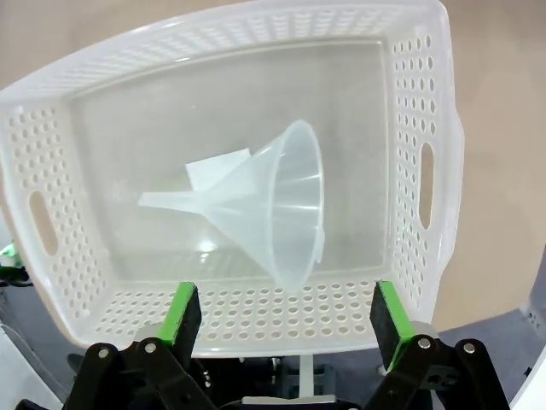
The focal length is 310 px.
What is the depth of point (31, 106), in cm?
17.1
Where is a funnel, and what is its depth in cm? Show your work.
Position in the image: (264, 204)
Endpoints: (226, 235), (288, 126)
Size in the image = √((288 − 226)² + (235 − 126)²) = 125 px
Physical size ≈ 9.9 cm
Depth = focal length × physical size / size in the image = 310 × 9.9 / 125 = 24.6 cm
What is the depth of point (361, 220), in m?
0.24
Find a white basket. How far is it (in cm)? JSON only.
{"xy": [107, 262], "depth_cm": 27.0}
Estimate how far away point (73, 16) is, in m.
0.19
